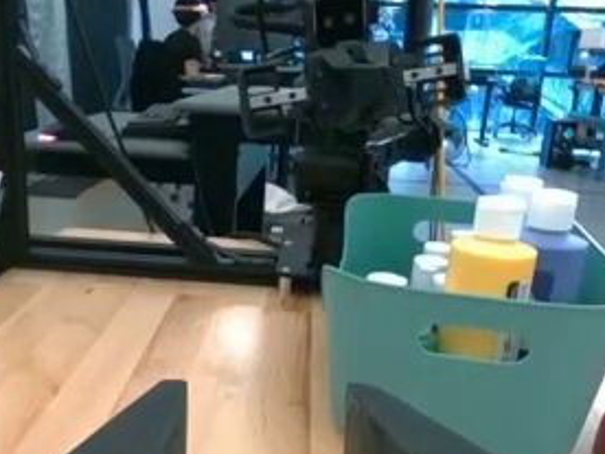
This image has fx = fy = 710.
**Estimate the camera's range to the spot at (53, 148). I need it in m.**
1.213 m

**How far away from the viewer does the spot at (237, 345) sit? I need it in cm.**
60.5 cm

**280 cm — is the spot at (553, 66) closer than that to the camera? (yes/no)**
no

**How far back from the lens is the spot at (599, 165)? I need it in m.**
5.870 m

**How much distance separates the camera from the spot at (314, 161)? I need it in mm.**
717 mm

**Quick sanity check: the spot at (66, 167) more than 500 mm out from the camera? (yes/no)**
yes

